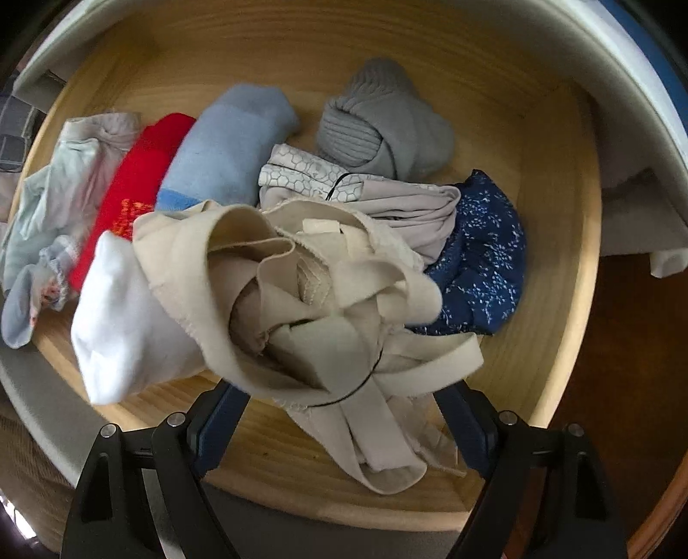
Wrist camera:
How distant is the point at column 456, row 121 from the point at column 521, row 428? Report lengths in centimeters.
~17.2 cm
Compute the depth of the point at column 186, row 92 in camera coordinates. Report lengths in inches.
~5.5 in
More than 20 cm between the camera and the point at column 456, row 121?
No
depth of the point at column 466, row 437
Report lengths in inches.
~2.5 in
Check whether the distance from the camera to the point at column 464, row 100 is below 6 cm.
No
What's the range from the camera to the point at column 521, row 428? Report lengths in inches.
~2.4 in
